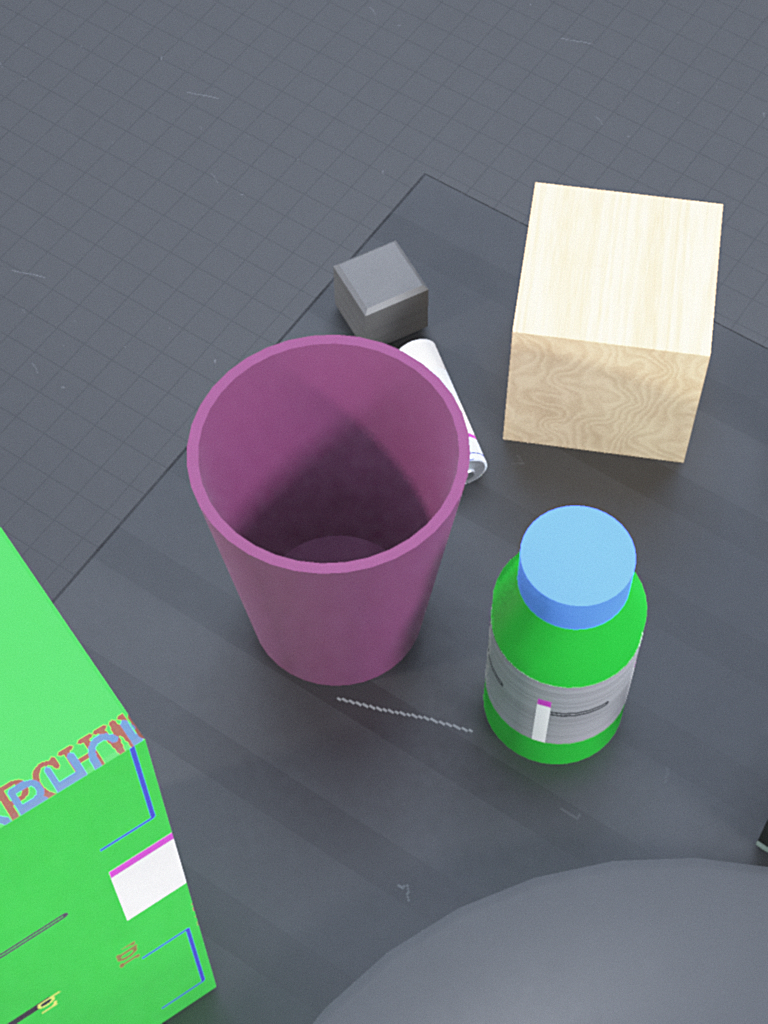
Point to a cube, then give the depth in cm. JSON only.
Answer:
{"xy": [381, 294], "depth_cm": 60.5}

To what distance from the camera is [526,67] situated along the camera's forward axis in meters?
1.710

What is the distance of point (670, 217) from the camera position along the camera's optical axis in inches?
22.64

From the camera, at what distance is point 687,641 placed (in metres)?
0.565

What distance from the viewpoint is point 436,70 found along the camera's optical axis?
1709mm

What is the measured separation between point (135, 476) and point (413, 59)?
20.10 inches

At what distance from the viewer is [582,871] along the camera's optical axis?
50.2 centimetres

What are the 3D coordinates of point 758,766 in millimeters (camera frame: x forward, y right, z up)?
(544, 111, -75)

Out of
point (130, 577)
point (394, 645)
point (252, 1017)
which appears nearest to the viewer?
point (252, 1017)

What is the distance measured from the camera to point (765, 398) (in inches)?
24.06

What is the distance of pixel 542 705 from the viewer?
512 mm

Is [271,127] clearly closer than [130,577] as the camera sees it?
No

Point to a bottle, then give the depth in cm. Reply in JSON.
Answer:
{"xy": [564, 637], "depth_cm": 48.6}

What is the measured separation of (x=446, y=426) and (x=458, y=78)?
4.125ft

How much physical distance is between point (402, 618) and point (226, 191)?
1164mm

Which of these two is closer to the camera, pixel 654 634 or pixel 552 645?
pixel 552 645

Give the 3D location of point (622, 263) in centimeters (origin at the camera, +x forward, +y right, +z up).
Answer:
(56.6, 7.3, 7.6)

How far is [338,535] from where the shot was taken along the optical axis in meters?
0.580

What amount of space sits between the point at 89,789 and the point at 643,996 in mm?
199
